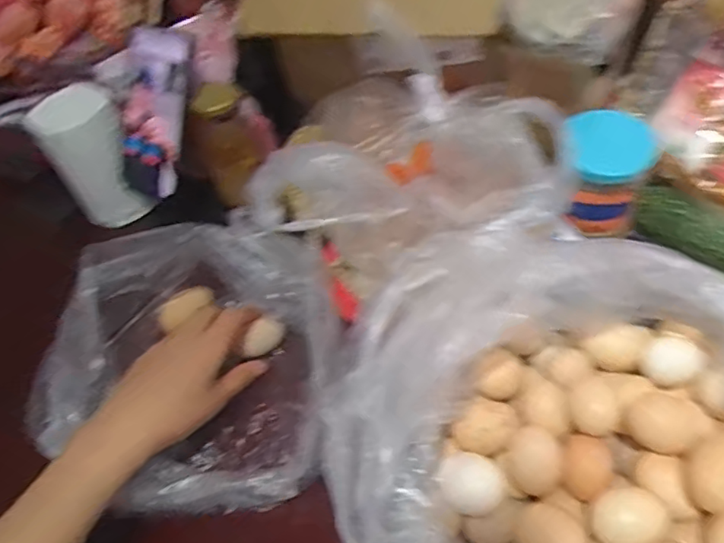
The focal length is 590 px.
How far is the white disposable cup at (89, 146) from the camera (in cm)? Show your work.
Edge pixels: (53, 93), (141, 218)
Real size: about 16.7 cm
Size in pixels = sqrt((141 - 53)^2 + (218 - 93)^2) = 153 px
Distance = focal length * real size / size in pixels = 590 * 16.7 / 153 = 64.4 cm
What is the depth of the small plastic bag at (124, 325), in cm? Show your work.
Edge pixels: (38, 367), (333, 367)
Real size: about 24.2 cm
Size in pixels = 333 - 38 = 295 px
Distance = focal length * real size / size in pixels = 590 * 24.2 / 295 = 48.4 cm
